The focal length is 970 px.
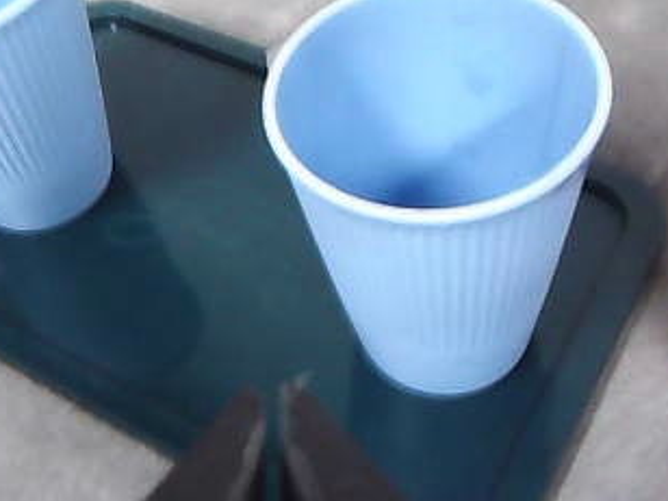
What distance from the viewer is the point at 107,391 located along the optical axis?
314 mm

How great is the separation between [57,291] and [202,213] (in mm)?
58

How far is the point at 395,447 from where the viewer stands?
297 millimetres

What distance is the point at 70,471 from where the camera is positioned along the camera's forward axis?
1.005ft

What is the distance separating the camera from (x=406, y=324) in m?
0.262

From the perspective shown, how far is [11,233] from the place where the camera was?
0.355m

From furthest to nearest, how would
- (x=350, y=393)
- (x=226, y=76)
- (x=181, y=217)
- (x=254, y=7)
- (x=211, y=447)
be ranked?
(x=254, y=7) → (x=226, y=76) → (x=181, y=217) → (x=350, y=393) → (x=211, y=447)

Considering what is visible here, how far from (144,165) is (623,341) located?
0.592ft

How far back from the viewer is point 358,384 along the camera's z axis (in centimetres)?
30.9

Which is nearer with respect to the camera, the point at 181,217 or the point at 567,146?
the point at 567,146

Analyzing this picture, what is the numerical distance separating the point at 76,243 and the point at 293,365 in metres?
0.095

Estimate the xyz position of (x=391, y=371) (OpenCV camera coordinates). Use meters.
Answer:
(0.017, 0.036, 0.299)

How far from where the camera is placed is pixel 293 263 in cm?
33.6

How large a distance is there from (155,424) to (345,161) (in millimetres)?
103

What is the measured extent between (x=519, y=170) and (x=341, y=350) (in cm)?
8.2

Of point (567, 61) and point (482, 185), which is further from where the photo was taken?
point (482, 185)

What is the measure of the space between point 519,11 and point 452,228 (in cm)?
7.1

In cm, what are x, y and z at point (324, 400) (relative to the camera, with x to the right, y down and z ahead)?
(-0.3, 4.6, 30.7)

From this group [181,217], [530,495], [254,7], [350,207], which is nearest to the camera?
[350,207]

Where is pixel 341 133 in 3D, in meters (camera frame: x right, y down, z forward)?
(0.002, -0.033, 0.273)

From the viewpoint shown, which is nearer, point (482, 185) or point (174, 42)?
point (482, 185)

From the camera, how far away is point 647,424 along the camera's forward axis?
30.0cm

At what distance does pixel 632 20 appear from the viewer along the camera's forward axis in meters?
0.392
